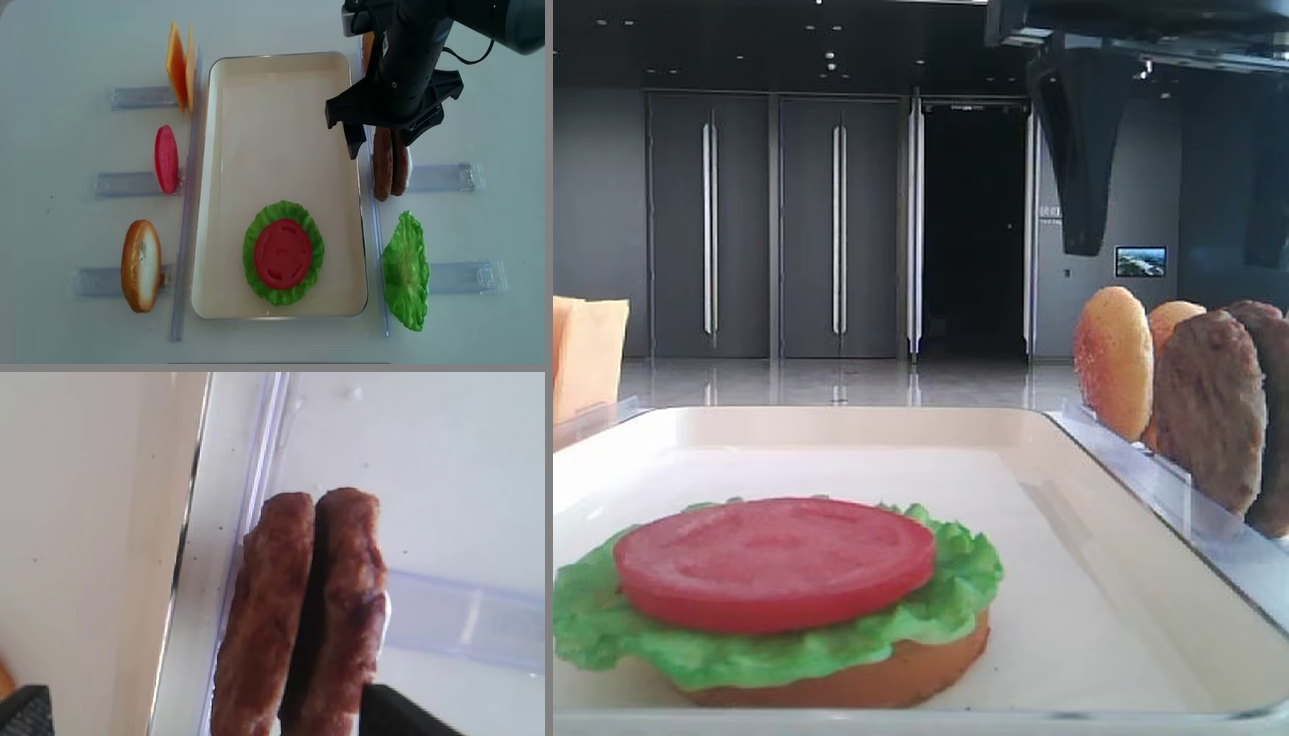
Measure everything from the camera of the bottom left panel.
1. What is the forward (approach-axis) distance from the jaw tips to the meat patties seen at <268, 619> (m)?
Roughly 0.024 m ahead of the tips.
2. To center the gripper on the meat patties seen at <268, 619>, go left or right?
Right for the meat patties seen at <268, 619>.
